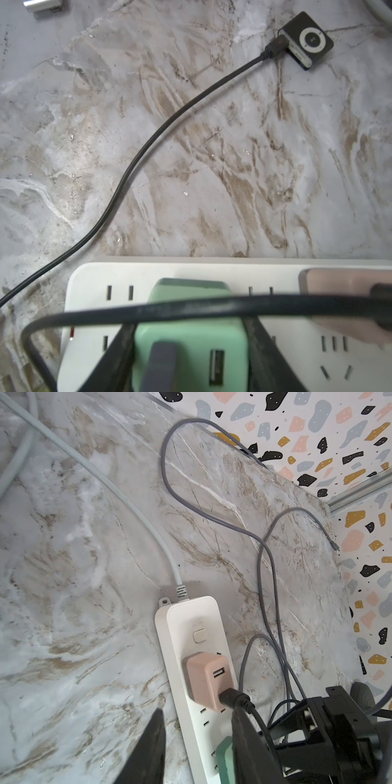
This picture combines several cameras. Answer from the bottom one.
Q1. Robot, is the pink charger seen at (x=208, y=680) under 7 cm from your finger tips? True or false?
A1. false

